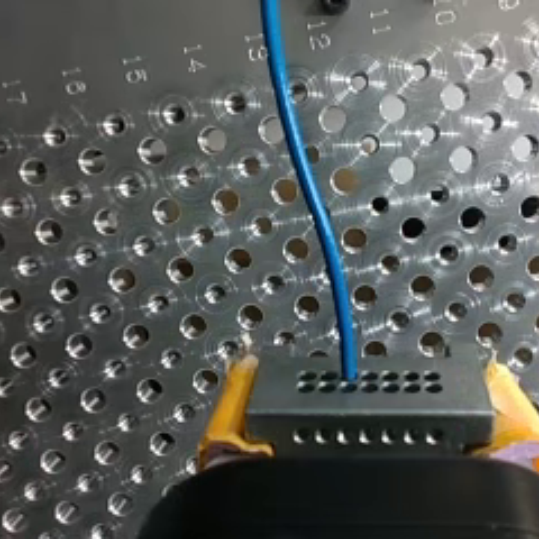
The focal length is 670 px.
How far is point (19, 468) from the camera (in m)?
0.244
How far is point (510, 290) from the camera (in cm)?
22.9
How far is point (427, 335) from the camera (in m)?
0.237
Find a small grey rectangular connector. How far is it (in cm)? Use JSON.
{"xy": [414, 407], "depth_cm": 11.0}
